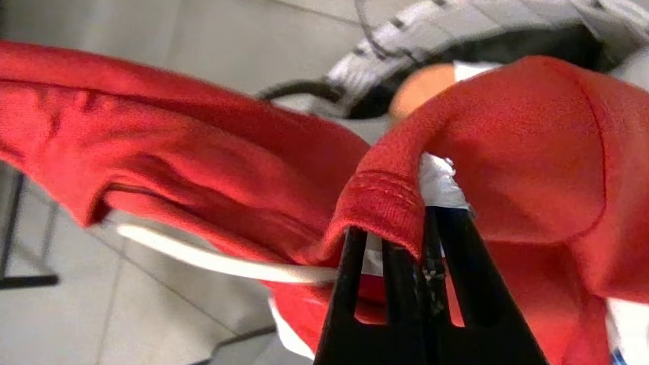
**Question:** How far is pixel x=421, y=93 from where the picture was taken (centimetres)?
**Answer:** 39.9 cm

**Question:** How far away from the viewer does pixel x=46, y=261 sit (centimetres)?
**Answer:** 133.6 cm

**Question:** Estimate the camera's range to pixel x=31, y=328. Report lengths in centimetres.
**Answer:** 138.0 cm

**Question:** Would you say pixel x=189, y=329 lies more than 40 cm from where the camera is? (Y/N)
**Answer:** Y

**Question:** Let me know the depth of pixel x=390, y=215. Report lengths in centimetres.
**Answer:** 10.4 cm

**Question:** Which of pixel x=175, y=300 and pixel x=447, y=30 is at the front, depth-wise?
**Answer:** Pixel x=447, y=30

